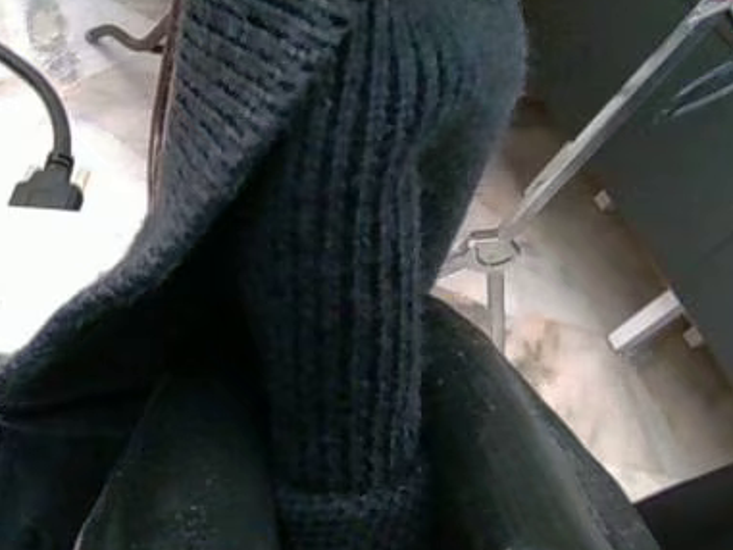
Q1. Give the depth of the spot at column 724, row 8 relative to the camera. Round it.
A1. 38 inches

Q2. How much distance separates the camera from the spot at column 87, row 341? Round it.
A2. 3 inches

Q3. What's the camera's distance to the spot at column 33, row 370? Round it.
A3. 3 inches

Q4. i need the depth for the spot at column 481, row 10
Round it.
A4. 3 inches

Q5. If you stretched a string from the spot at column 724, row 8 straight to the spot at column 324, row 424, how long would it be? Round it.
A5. 41 inches

